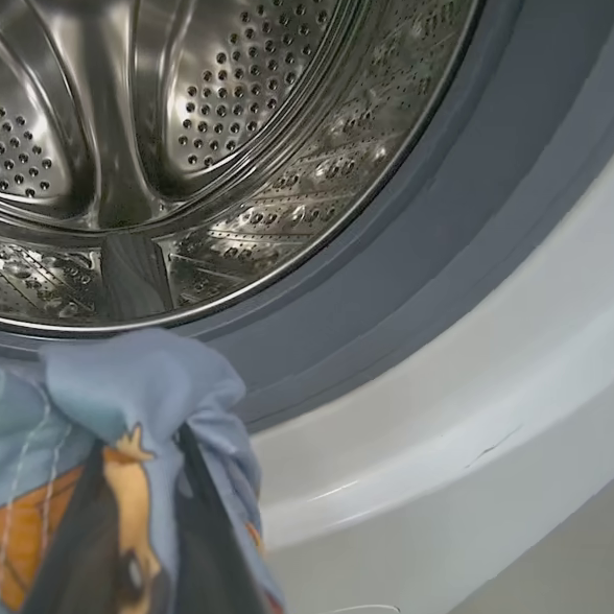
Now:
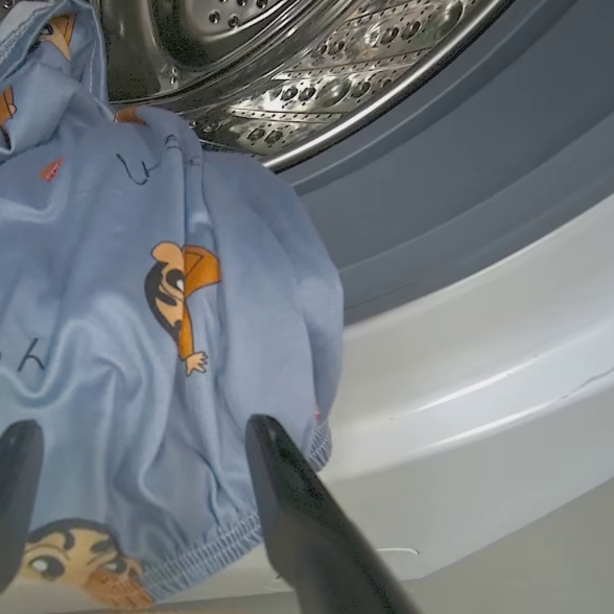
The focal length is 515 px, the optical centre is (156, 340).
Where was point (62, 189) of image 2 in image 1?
moved
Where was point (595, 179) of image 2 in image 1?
[445, 311]
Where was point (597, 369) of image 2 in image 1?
[494, 442]
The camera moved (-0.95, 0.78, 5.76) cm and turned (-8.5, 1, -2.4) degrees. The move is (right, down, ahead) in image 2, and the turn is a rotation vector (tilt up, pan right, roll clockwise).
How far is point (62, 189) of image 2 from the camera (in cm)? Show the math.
Same point in image 1: it moved, so can't triangulate
Estimated depth ≈ 14.6 cm
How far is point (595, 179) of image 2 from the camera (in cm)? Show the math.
Same point in image 1: (445, 311)
Lens distortion: too large to triangulate
Estimated depth ≈ 12.6 cm
